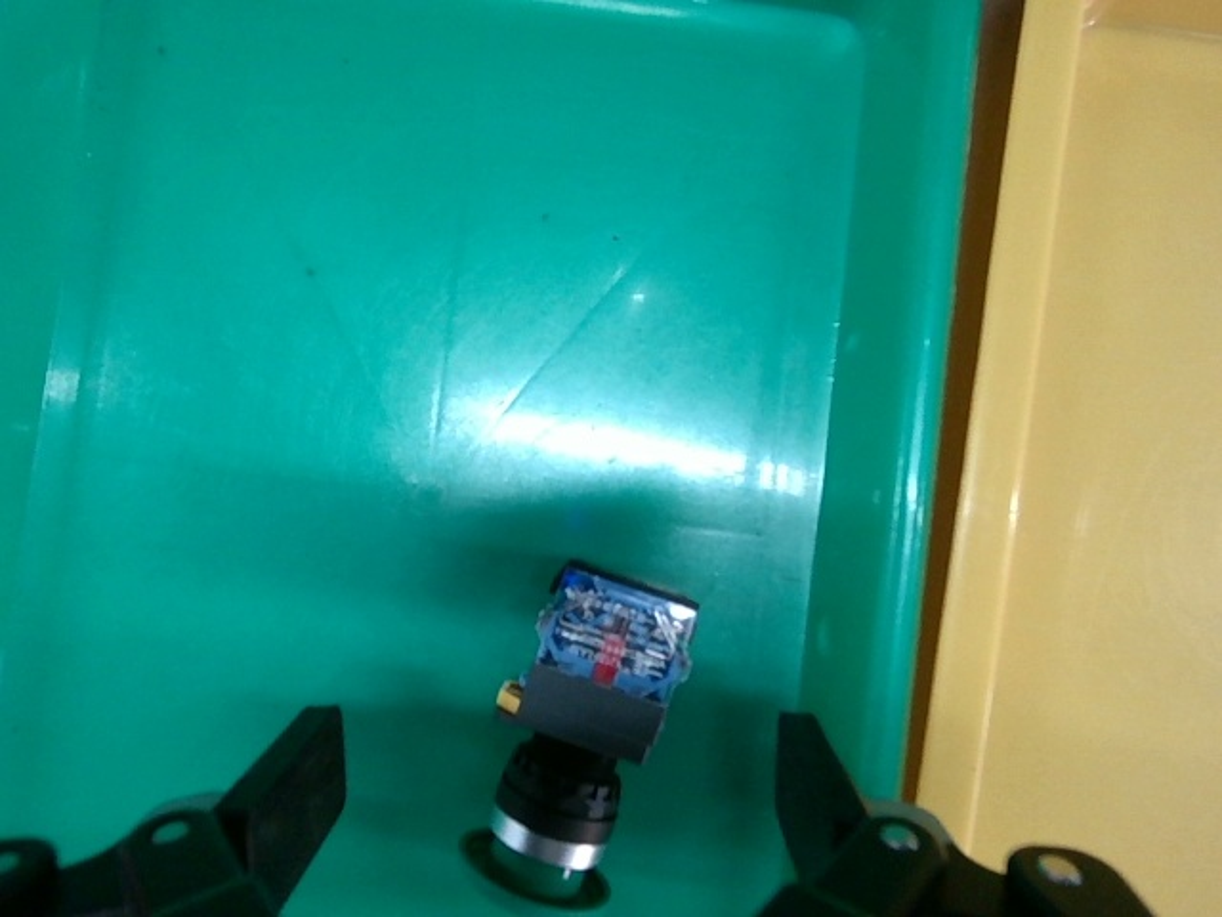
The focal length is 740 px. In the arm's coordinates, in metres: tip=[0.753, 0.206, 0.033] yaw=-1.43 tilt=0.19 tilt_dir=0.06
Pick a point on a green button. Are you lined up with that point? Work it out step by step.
Green button: at (608, 660)
Where the gripper would land: (568, 720)
Offset right in the picture ≈ 0.009 m
Offset up in the picture ≈ 0.014 m
Picture right, in the arm's axes = (cos(yaw), sin(yaw)) = (cos(-1.43), sin(-1.43)) = (0.140, -0.990)
Picture up, in the arm's axes = (-sin(yaw), cos(yaw)) = (0.990, 0.140)
Move = offset right × picture right + offset up × picture up = 0.009 × (0.140, -0.990) + 0.014 × (0.990, 0.140) = (0.015, -0.007) m
Goal = tip + move = (0.753, 0.206) + (0.015, -0.007) = (0.768, 0.199) m
Distance to move = √(0.015² + (-0.007)²) = 0.017 m
Lined up (within 0.02 m)? 0.017 < 0.02, so yes
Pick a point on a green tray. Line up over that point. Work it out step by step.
Green tray: at (382, 287)
Where the gripper would land: (568, 720)
Offset right in the picture ≈ -0.052 m
Offset up in the picture ≈ 0.111 m
Picture right, in the arm's axes = (cos(yaw), sin(yaw)) = (cos(-1.43), sin(-1.43)) = (0.140, -0.990)
Picture up, in the arm's axes = (-sin(yaw), cos(yaw)) = (0.990, 0.140)
Move = offset right × picture right + offset up × picture up = -0.052 × (0.140, -0.990) + 0.111 × (0.990, 0.140) = (0.103, 0.067) m
Goal = tip + move = (0.753, 0.206) + (0.103, 0.067) = (0.856, 0.273) m
Distance to move = √(0.103² + 0.067²) = 0.123 m
Already lined up (within 0.02 m)? 0.123 ≥ 0.02, so no
